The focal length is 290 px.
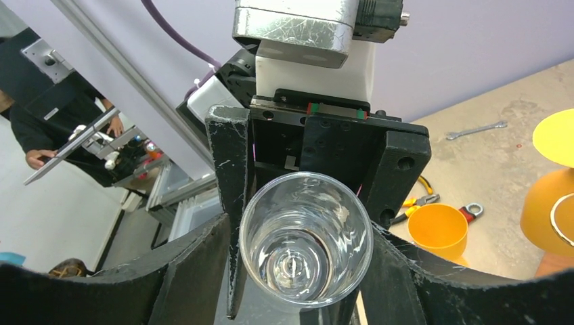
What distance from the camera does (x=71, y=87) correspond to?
102.5 cm

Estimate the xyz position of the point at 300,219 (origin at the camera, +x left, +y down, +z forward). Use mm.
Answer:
(-3, 22, 122)

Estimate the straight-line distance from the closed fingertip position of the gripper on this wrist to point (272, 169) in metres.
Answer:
0.043

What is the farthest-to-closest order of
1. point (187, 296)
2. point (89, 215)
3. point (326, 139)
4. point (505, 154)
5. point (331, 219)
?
point (89, 215) > point (505, 154) > point (326, 139) > point (331, 219) > point (187, 296)

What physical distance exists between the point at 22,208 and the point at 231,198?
104.10 inches

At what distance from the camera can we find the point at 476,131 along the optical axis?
73.7cm

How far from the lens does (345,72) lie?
0.140 m

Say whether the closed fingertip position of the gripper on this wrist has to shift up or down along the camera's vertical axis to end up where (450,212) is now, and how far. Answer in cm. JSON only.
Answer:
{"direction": "down", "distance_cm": 4.7}

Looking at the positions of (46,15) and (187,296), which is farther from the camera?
(46,15)

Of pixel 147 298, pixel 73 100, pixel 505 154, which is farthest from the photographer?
pixel 73 100

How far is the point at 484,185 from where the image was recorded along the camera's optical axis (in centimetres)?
63.6

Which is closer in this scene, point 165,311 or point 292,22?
point 165,311

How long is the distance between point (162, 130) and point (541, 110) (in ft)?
3.519

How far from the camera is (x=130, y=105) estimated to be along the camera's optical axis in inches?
36.29

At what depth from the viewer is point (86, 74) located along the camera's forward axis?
0.874 m

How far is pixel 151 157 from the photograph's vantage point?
1579 mm

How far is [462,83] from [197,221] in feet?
3.043

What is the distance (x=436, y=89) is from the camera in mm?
807

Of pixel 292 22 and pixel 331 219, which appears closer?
pixel 292 22

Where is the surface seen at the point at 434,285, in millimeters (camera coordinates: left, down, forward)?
(-28, 24, 58)

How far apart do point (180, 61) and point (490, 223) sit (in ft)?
2.545

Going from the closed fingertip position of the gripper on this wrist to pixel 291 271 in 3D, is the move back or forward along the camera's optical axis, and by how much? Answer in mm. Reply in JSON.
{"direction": "back", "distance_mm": 33}

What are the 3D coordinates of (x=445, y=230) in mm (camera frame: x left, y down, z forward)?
(-248, 104, 474)

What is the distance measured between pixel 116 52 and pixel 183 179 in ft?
2.357

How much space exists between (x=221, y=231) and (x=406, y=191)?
9.2 centimetres

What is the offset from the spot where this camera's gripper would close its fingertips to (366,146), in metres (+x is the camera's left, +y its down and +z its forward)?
(-0.040, -0.036, 0.004)

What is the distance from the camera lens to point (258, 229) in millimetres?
118
